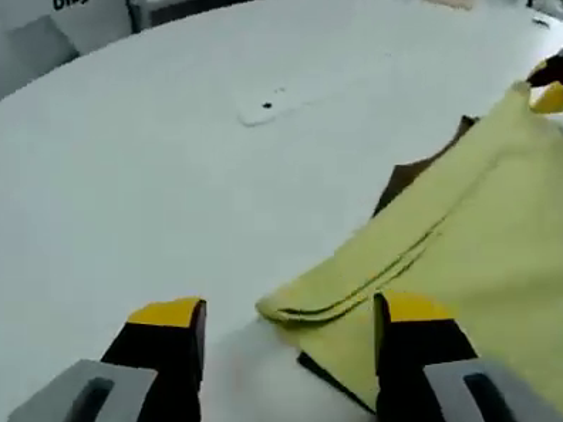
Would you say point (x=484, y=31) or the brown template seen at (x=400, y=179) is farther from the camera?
point (x=484, y=31)

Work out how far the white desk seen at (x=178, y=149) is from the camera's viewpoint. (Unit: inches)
10.2 inches

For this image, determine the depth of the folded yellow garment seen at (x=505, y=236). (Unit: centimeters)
16.1 centimeters

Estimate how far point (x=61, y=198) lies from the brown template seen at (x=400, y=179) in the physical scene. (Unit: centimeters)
29.3 centimeters

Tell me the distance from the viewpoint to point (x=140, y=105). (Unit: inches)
12.9 inches

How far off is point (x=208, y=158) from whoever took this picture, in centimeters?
24.7 centimeters

